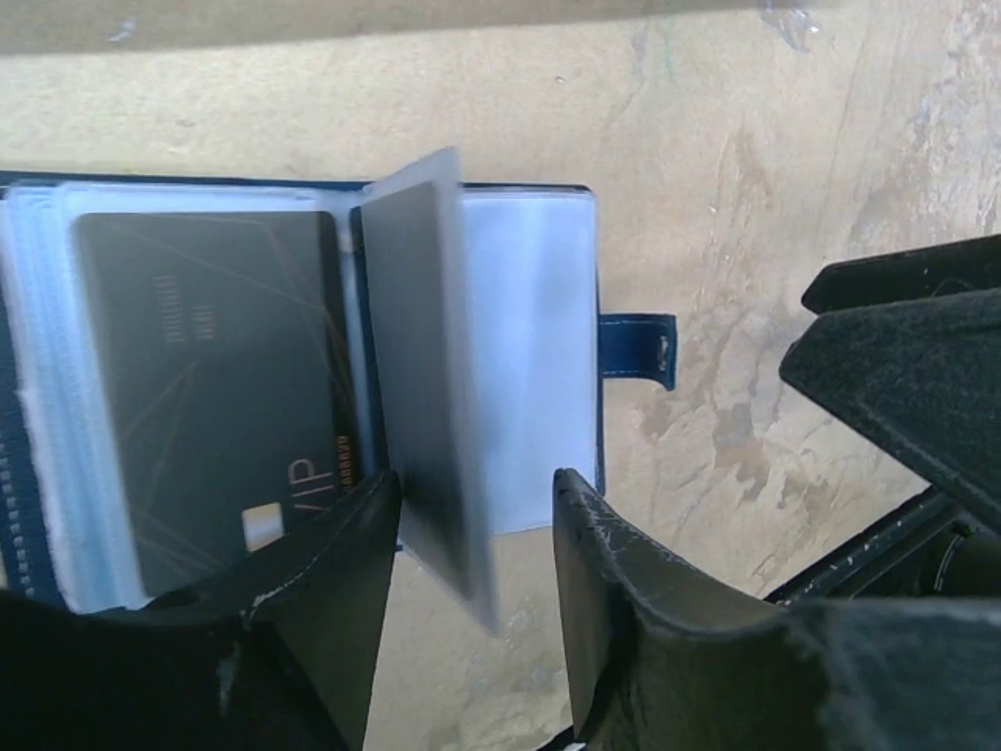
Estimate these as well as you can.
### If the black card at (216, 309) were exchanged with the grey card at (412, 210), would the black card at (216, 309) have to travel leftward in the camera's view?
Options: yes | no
no

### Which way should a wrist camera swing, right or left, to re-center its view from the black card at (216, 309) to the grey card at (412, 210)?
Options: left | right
right

